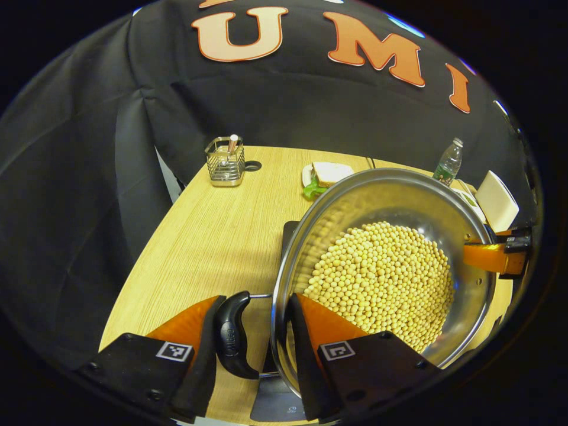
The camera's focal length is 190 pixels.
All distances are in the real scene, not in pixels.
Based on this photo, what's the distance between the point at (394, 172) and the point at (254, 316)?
Estimated: 269 millimeters.
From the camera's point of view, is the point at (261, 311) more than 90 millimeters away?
yes
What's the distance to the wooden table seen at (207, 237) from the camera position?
It's 310 millimeters away.
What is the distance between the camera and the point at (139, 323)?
Close to 170 millimeters.
